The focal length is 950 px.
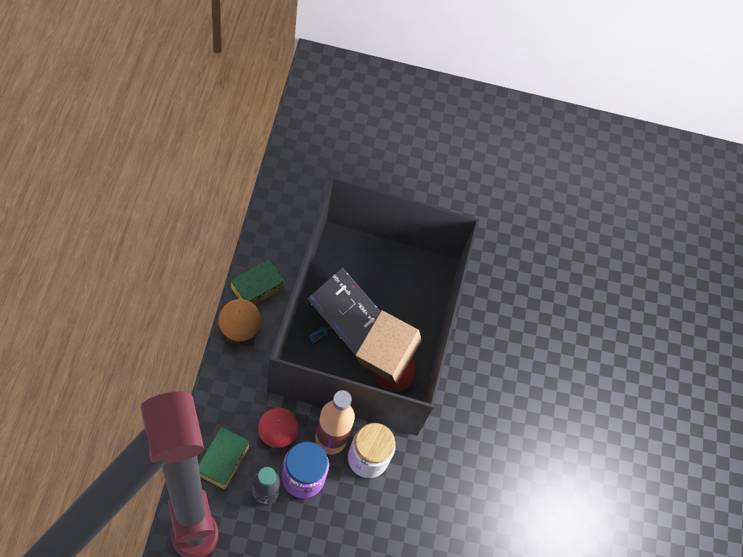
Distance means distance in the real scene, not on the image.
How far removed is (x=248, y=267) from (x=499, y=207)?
56.1 cm

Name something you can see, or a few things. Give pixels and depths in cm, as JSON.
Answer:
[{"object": "sponge", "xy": [258, 283], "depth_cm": 188.8}, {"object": "screwdriver", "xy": [318, 334], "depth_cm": 186.2}]

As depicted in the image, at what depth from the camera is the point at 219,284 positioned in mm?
2923

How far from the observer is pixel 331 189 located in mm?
1882

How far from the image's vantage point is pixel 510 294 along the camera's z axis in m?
1.984

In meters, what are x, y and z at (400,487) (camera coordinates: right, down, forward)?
(0.053, 0.390, 1.776)

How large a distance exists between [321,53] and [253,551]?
113.0 centimetres

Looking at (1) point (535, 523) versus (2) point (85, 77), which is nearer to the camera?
(1) point (535, 523)

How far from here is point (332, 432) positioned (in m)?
1.668

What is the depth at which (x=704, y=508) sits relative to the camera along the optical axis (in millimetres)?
1831

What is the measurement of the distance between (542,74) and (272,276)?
31.01 inches

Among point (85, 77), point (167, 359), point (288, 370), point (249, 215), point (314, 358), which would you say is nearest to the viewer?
point (288, 370)

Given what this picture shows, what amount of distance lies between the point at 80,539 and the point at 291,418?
64.8 cm

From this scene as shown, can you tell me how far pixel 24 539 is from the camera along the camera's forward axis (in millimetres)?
2528

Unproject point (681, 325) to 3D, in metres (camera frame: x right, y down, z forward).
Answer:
(0.651, 0.098, 2.002)

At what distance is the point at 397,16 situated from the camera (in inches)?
82.22

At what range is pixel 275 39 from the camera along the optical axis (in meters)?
3.366
